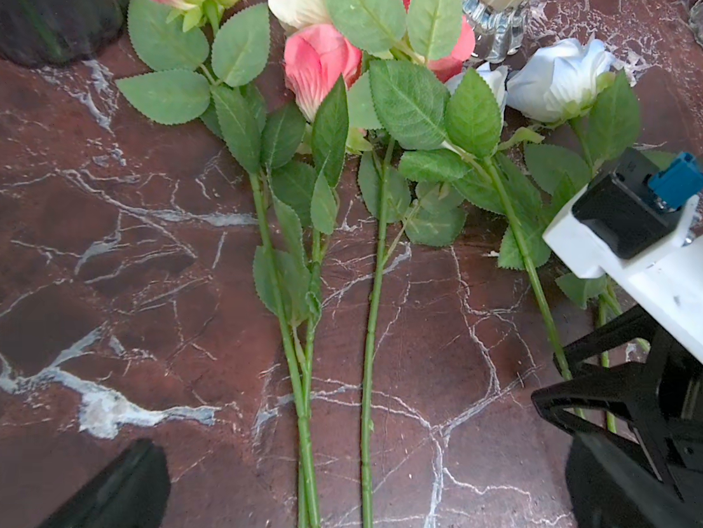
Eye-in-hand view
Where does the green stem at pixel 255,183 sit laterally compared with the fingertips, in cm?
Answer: left: 7.0 cm
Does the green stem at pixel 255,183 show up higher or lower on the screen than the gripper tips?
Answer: higher
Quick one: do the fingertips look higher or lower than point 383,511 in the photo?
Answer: higher
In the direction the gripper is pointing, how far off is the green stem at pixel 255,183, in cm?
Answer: roughly 18.4 cm
